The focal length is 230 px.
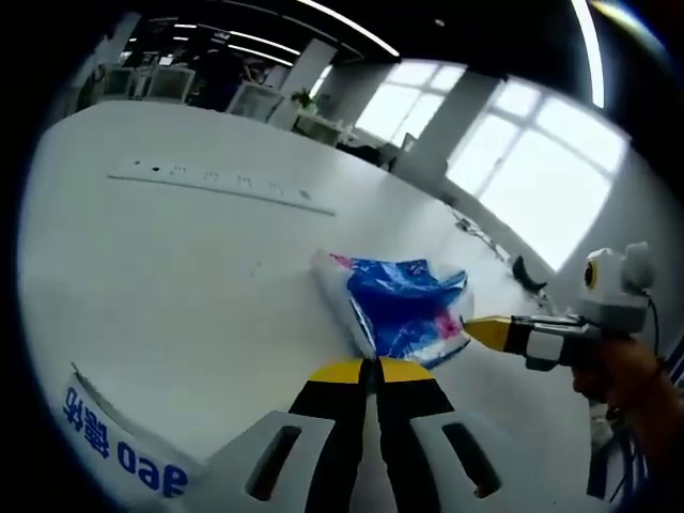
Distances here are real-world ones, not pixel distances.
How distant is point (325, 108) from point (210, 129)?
5.39 m

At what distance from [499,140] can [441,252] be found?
2375 millimetres

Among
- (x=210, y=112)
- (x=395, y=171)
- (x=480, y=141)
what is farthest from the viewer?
(x=480, y=141)

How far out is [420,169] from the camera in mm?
1317

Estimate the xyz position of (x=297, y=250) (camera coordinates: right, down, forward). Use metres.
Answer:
(-0.056, -0.010, 0.185)

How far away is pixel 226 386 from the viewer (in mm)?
76

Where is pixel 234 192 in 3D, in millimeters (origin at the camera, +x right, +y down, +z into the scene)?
(-135, -71, 199)

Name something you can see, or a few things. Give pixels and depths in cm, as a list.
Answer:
- white table (193, 278): 10.7 cm
- blue plastic packet (401, 305): 14.9 cm
- long white strip (213, 181): 19.3 cm

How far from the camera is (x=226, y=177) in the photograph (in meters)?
0.21

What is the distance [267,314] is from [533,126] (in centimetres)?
276.4

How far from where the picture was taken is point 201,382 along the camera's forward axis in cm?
7.0

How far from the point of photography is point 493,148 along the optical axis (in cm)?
195.5

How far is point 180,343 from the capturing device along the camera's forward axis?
76 mm

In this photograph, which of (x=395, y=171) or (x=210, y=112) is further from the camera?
(x=395, y=171)

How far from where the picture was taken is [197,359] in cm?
7.7

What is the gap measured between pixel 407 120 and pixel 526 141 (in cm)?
178.0

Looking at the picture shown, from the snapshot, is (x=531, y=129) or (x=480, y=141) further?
(x=480, y=141)

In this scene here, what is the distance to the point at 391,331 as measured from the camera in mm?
142
